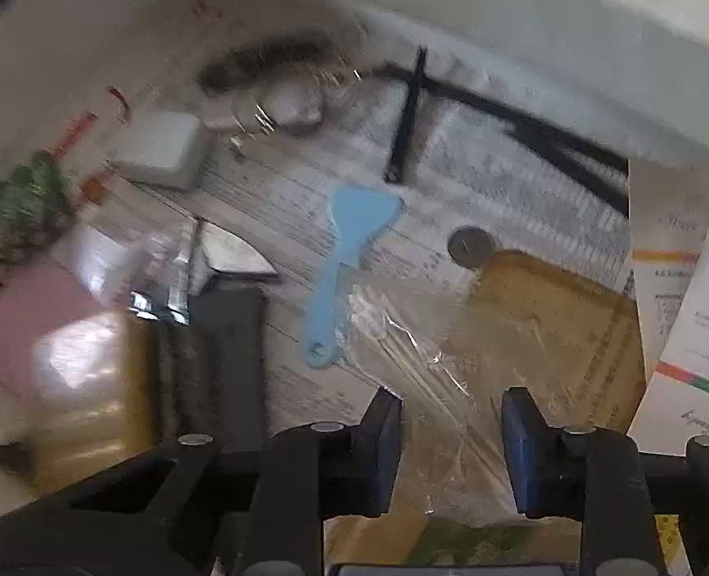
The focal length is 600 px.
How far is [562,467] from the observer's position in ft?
0.29

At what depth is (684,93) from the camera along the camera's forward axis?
0.12 metres

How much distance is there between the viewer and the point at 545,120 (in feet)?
0.88

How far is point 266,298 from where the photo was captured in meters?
0.24

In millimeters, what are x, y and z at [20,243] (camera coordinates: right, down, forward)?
(-157, -18, 252)

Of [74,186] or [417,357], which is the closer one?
[417,357]

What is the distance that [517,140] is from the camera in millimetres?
262

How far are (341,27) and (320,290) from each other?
0.482 ft

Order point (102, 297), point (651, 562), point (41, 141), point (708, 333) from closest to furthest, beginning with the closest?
point (651, 562) → point (708, 333) → point (102, 297) → point (41, 141)

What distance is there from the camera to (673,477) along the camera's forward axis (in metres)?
0.08

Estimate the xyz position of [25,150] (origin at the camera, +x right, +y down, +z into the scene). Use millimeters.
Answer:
(-180, -70, 286)

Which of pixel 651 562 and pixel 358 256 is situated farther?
pixel 358 256

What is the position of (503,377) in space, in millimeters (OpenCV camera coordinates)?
(54, 33, 214)

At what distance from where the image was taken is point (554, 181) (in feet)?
0.82

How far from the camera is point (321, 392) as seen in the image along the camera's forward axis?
22.3 centimetres

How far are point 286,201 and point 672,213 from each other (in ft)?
0.54

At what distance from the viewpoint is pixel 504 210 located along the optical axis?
0.25 metres

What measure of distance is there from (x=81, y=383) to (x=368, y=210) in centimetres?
13.6

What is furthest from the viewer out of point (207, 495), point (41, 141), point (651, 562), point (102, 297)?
point (41, 141)

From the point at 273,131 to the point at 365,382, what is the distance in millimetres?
125

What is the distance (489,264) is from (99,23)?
246 millimetres

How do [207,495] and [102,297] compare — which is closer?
[207,495]
